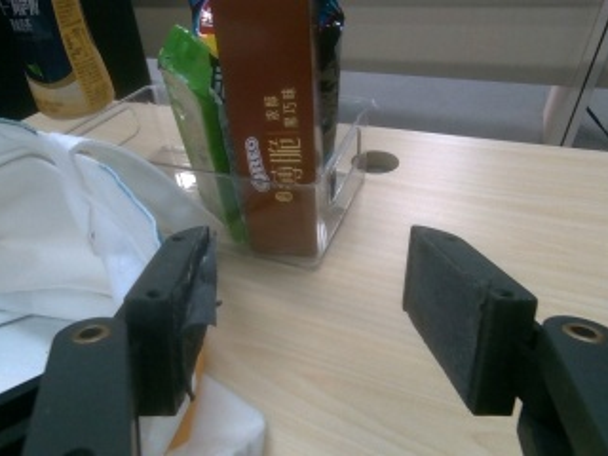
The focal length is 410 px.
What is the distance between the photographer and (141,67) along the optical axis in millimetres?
1347

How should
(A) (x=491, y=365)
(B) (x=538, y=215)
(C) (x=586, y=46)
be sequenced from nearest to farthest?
(A) (x=491, y=365)
(B) (x=538, y=215)
(C) (x=586, y=46)

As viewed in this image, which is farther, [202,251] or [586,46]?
[586,46]

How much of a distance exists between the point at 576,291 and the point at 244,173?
239 millimetres

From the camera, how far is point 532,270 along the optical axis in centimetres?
31.0

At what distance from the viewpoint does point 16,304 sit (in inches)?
11.06

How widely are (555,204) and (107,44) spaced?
141.9 centimetres

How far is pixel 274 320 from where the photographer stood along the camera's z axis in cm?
28.3

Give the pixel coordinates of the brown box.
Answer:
[272, 114]

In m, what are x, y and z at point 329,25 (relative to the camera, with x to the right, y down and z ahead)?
(0.017, -0.137, 0.282)

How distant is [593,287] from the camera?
29.5cm

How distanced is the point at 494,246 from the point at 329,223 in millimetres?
130

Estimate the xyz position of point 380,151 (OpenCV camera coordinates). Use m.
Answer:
(0.083, -0.085, 0.463)

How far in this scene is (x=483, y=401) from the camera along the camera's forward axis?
0.253ft

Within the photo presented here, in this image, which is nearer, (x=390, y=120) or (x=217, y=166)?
(x=217, y=166)

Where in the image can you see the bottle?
[65, 57]

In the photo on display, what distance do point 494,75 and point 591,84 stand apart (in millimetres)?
270

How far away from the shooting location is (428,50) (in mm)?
1411

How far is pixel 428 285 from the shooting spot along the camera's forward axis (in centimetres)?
9.3
